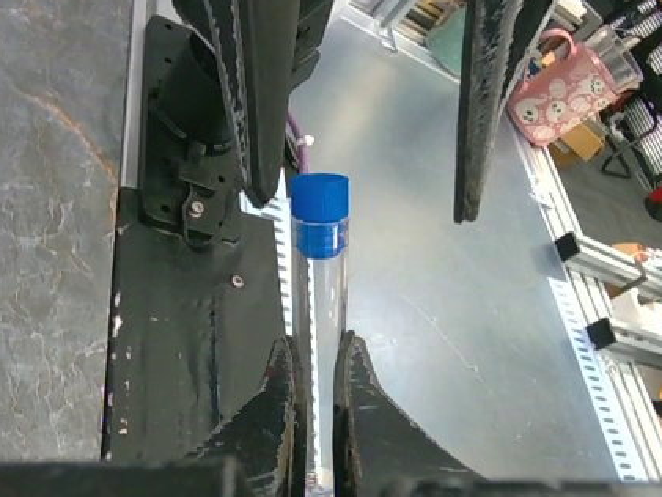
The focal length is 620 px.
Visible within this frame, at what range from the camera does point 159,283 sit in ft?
1.207

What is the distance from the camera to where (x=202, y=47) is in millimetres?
392

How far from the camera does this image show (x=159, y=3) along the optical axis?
1.686ft

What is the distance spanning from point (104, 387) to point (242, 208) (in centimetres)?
17.0

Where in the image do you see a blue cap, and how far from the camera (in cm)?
[319, 194], 13.0 cm

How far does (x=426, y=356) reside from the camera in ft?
1.566

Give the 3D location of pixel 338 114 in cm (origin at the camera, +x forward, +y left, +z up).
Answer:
(58.8, -0.7, 12.6)

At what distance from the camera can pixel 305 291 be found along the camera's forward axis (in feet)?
0.445

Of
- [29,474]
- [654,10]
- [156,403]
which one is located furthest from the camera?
[654,10]

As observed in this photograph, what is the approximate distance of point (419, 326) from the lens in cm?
49.2

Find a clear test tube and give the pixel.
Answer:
[323, 315]

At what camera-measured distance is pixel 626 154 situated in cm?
426.8

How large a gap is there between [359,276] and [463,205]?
352 mm

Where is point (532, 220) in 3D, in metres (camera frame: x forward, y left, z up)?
(0.724, -0.236, 0.032)

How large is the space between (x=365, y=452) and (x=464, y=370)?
1.438ft

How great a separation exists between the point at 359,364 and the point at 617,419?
578mm

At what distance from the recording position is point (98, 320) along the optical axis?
33.3 centimetres

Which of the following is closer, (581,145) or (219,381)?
(219,381)

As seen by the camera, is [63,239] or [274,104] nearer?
[274,104]
